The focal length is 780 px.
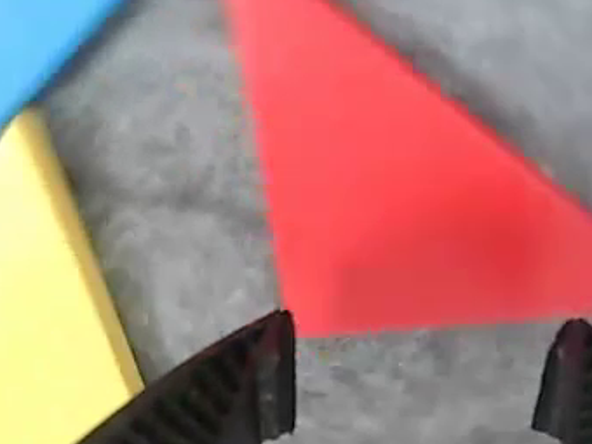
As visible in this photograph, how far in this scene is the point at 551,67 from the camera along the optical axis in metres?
0.125

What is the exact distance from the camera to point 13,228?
13.0cm

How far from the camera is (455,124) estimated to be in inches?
4.79

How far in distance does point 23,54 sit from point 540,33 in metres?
0.079

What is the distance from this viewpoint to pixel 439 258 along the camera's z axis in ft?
0.434

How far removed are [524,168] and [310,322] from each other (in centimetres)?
4.6

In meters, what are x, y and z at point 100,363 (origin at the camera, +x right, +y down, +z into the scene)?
(-0.034, 0.025, 0.141)

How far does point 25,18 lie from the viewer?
11.7 centimetres

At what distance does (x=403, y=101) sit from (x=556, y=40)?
0.089 feet

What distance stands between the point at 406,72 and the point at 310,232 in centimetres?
3.1

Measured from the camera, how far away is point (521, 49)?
0.123 metres

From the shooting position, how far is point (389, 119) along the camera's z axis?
122mm

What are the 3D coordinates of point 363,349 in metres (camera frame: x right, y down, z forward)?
(0.013, 0.024, 0.149)

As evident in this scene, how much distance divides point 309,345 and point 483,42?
0.064 meters

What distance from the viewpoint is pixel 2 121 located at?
0.126 m

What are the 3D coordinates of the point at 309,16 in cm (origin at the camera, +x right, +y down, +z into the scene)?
(0.2, -3.0, 11.5)

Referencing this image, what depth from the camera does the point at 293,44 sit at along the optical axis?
0.117m
